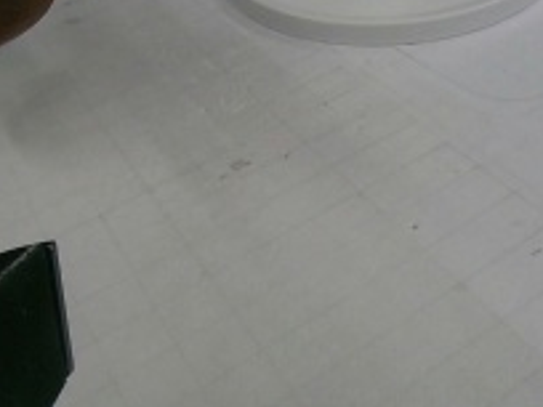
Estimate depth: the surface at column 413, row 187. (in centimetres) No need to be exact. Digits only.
24
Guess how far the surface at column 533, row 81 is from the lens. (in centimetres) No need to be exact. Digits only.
28
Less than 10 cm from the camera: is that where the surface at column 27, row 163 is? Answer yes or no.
no
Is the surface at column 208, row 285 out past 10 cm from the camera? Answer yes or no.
yes
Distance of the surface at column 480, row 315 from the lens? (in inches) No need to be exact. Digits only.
8
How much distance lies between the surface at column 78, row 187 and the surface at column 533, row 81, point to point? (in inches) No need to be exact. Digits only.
9
